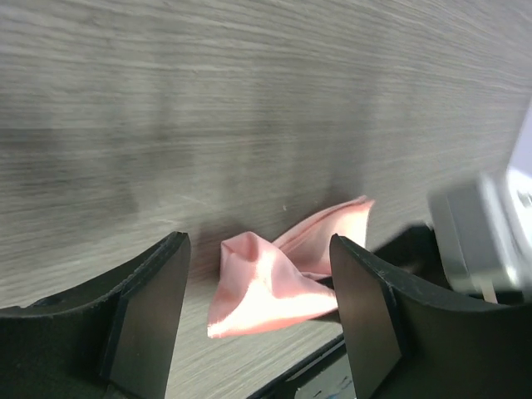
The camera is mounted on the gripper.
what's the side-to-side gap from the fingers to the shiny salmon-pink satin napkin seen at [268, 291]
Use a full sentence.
Seen from the wrist camera, the shiny salmon-pink satin napkin is offset from the fingertips by 0.5 cm to the right.
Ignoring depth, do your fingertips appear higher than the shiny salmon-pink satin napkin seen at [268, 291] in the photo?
Yes.
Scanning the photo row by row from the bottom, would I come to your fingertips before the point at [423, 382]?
No.
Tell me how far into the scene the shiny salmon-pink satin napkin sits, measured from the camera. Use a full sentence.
The shiny salmon-pink satin napkin is at a depth of 18.4 cm.
